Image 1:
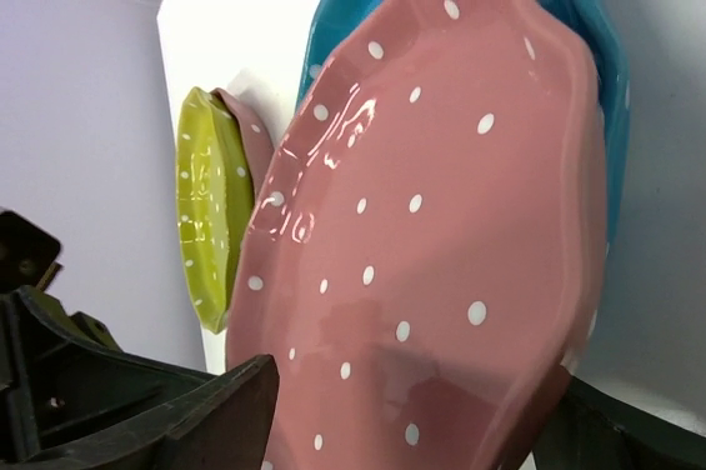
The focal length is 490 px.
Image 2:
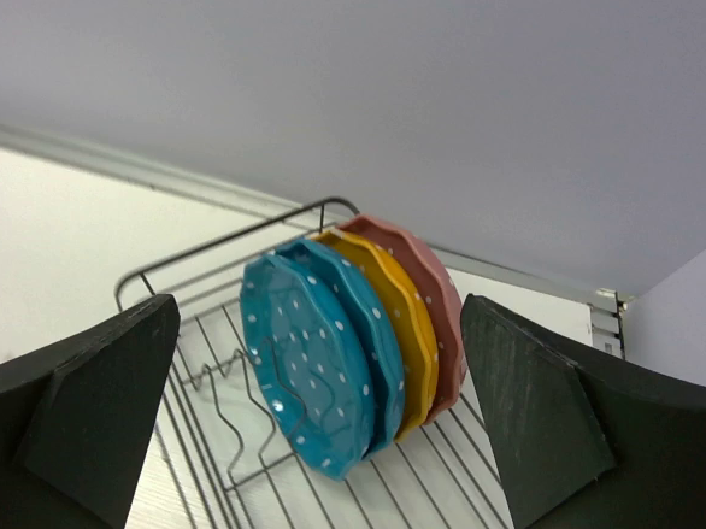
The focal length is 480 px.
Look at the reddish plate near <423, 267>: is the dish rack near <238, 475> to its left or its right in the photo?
left
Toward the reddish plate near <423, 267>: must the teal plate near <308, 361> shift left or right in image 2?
right
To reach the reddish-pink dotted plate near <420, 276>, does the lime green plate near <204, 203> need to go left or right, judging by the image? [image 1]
right
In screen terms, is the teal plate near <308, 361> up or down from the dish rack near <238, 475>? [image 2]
up
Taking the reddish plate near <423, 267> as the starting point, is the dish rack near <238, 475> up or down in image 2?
down
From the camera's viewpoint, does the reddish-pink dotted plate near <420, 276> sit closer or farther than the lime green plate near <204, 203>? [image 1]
closer
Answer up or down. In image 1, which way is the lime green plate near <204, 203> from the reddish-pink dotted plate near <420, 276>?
up
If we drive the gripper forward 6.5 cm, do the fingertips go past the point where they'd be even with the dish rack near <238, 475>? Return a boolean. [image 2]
true
